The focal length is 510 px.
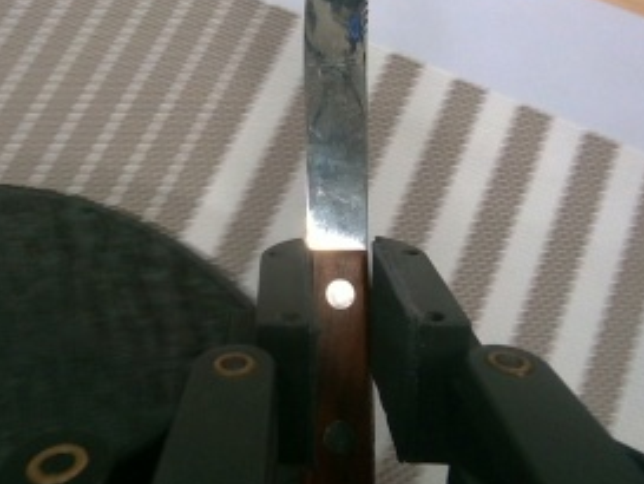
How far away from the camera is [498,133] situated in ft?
0.556

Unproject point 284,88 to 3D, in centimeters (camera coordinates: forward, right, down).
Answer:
(16.8, -1.3, -5.0)

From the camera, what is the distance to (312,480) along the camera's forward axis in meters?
0.083

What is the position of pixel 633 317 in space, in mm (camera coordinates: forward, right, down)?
(157, 92, 23)

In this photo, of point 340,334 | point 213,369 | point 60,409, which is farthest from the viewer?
point 60,409

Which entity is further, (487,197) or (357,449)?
(487,197)

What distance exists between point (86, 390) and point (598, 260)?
0.152m

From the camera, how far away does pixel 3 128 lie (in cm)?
15.8

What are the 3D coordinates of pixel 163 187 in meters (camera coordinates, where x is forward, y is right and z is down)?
(0.157, -0.049, -0.017)

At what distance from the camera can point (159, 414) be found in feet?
0.418

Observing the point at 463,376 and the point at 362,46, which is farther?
the point at 362,46

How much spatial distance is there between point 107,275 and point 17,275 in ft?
0.080

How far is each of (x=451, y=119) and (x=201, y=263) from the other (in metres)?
0.095

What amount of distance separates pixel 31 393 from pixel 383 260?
0.100 meters

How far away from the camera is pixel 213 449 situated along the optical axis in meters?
0.054

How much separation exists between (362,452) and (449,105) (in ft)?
0.400

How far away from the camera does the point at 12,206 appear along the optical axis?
129 millimetres

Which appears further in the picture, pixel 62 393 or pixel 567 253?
pixel 567 253

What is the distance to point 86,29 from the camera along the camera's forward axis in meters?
0.170

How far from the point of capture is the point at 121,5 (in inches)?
6.80

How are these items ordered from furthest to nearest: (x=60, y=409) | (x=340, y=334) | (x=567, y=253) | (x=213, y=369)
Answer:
(x=567, y=253), (x=60, y=409), (x=340, y=334), (x=213, y=369)

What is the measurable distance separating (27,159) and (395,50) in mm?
125

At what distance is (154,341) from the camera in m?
0.129
